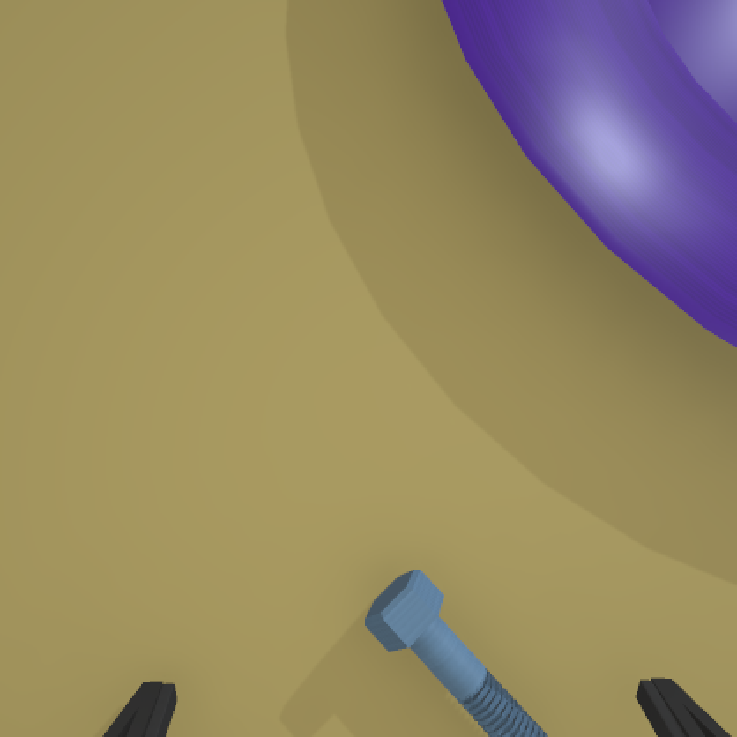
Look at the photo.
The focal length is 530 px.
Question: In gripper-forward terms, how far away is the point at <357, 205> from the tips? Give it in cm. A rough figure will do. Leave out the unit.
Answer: 6

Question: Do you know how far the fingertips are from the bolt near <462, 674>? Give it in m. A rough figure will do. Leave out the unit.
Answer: 0.01

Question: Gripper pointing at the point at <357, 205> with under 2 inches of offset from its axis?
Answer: No

